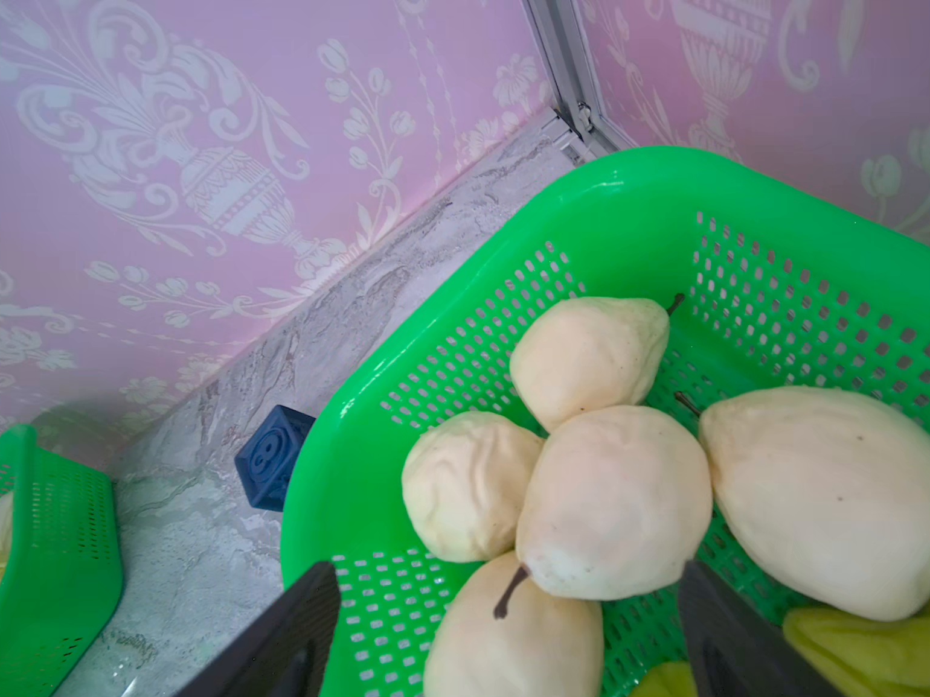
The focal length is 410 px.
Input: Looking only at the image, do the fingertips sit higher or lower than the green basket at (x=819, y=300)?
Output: Lower
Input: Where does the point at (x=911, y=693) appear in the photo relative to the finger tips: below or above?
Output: Below
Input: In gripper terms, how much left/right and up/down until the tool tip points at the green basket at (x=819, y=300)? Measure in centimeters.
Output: 12.0cm right, then 3.6cm up
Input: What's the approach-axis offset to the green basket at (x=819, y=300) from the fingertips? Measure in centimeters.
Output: Approximately 8.7cm
